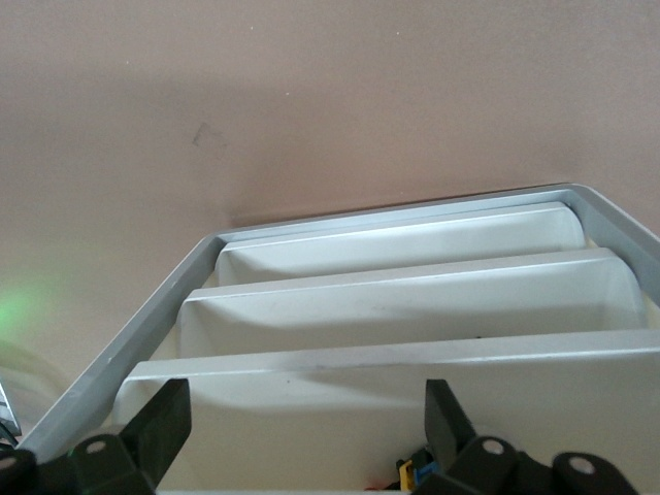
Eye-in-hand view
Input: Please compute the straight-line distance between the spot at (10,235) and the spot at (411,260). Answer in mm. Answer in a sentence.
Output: distance from the spot at (10,235) to the spot at (411,260) is roughly 374mm
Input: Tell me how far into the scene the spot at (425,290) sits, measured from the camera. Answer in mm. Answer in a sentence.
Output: From where the picture was taken, the spot at (425,290) is about 229mm away.
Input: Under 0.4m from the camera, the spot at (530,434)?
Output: Yes
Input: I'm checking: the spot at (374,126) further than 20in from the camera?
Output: No
